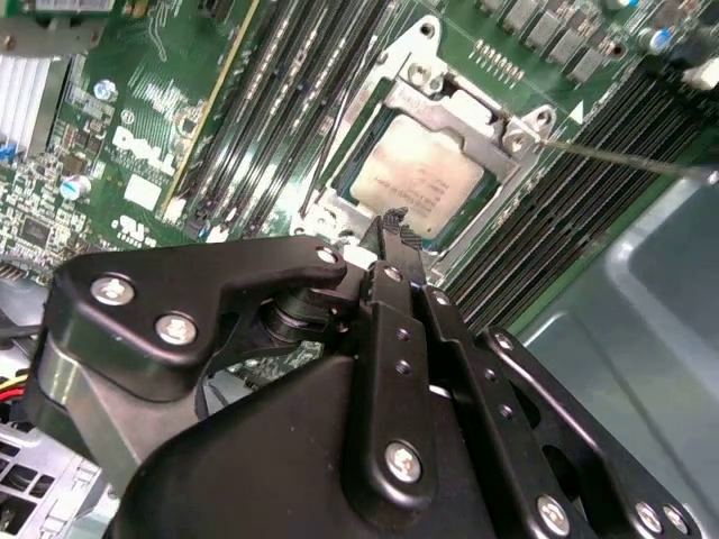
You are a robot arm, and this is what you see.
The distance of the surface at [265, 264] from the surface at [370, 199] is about 3.5in.
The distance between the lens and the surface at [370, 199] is 7.1in.
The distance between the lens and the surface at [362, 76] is 6.5in.
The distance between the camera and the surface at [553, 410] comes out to 4.1in.
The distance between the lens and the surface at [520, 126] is 6.7in.
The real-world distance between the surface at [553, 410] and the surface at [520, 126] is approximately 4.3in.
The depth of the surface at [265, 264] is 3.9in.
